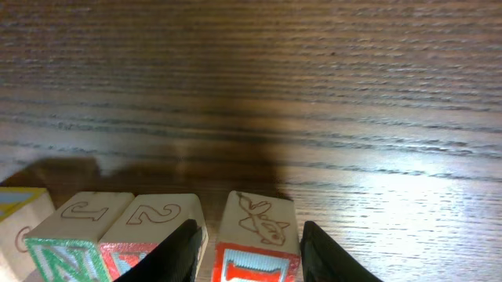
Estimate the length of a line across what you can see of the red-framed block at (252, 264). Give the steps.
True size ~ 2.8 cm
Endpoints: (215, 261), (296, 269)
Size in pixels = sqrt((296 - 215)**2 + (269 - 261)**2) = 81 px
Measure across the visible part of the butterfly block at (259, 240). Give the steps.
True size ~ 2.8 cm
Endpoints: (219, 235), (299, 246)
Size in pixels = sqrt((299 - 219)**2 + (246 - 235)**2) = 81 px
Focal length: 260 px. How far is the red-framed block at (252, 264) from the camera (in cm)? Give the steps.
Distance = focal length * true size / size in pixels = 260 * 2.8 / 81 = 9.0 cm
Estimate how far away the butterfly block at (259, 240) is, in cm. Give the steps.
Distance = focal length * true size / size in pixels = 260 * 2.8 / 81 = 9.0 cm
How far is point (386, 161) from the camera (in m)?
0.103
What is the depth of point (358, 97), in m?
0.096
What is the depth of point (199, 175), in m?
0.113
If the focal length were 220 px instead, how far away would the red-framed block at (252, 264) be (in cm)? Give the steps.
Distance = focal length * true size / size in pixels = 220 * 2.8 / 81 = 7.6 cm
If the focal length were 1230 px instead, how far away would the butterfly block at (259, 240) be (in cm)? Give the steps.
Distance = focal length * true size / size in pixels = 1230 * 2.8 / 81 = 42.5 cm
